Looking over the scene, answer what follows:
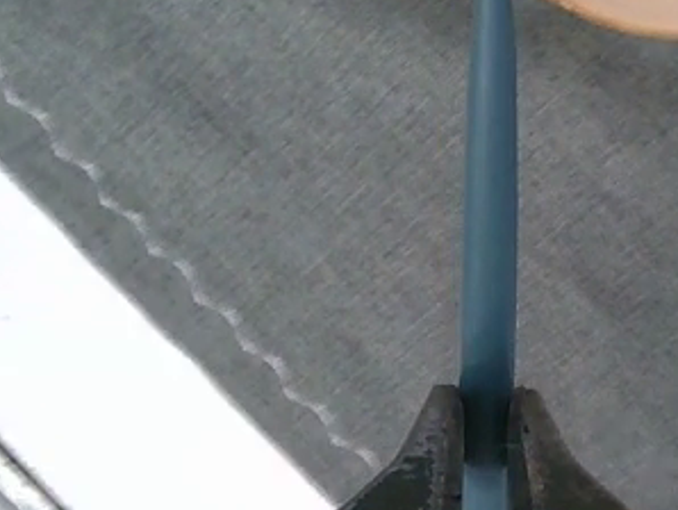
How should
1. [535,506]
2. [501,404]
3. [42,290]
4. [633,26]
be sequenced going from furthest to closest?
[42,290] → [633,26] → [501,404] → [535,506]

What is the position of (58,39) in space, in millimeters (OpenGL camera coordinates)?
(-90, 70, -315)

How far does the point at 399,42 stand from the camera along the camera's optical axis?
0.281 m

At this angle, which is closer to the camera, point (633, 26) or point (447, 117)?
point (633, 26)

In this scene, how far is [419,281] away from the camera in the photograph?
0.978 ft

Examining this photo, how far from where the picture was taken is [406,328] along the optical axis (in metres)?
0.303

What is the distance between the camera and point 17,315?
342 millimetres

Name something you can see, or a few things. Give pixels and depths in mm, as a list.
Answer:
- slim blue utensil [488,210]: 132 mm

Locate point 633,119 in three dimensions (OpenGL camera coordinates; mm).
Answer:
(91, 42, -266)

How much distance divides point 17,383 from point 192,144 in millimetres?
115

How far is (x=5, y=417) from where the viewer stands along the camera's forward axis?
1.156ft

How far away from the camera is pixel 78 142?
32.1 cm

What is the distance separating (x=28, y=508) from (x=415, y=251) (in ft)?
0.602

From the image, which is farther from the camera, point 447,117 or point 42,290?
point 42,290

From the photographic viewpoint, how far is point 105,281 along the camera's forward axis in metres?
0.329

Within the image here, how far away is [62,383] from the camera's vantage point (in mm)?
343

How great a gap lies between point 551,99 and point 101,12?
149 millimetres

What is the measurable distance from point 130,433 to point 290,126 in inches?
5.08
